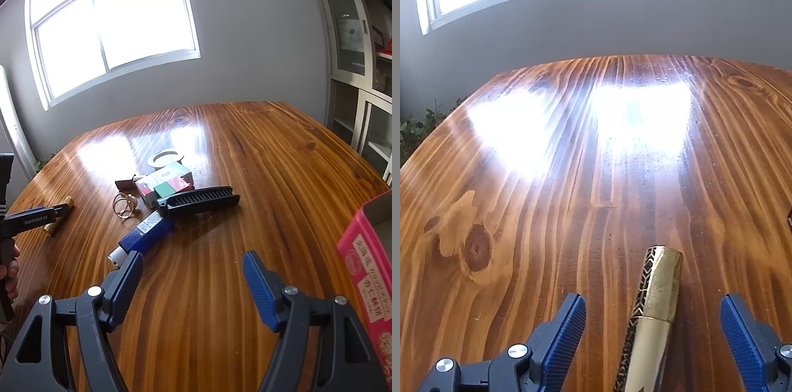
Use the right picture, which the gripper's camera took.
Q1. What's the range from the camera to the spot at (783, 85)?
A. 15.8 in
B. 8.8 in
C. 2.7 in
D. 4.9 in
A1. A

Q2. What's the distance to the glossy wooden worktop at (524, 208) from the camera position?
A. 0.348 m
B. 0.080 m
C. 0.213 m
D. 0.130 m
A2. C

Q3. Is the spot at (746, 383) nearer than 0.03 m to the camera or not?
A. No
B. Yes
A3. A

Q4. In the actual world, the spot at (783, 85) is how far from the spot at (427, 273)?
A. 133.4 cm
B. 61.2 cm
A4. B

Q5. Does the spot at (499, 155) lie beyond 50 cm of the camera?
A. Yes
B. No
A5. B

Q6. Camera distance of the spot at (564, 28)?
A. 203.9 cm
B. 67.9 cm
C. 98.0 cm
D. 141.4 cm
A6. C

